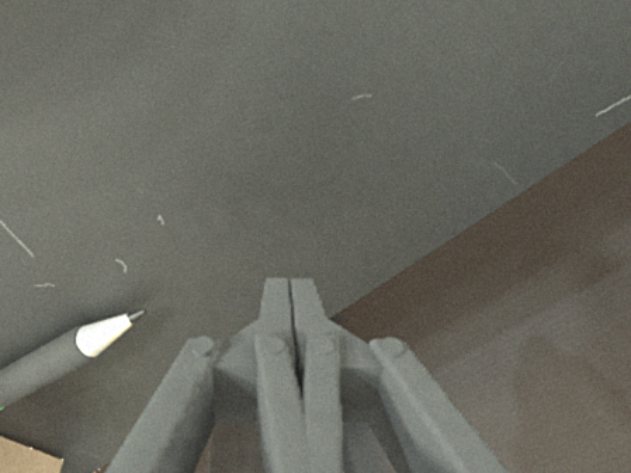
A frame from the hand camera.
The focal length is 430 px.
the marker at column 49, row 362 camera depth	17 cm
z offset pixel column 446, row 258 from pixel column 586, row 52	44 cm
far object pixel column 10, row 288 vs pixel column 184, row 37	pixel column 10, row 288
pixel column 21, row 334 vs pixel column 493, row 364 closest	pixel column 21, row 334
